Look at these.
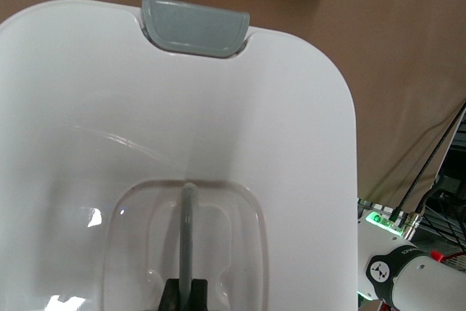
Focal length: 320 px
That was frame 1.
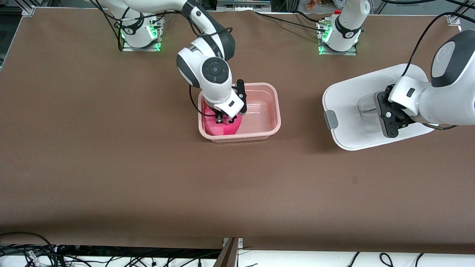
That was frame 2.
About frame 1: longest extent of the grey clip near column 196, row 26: 2.2 inches
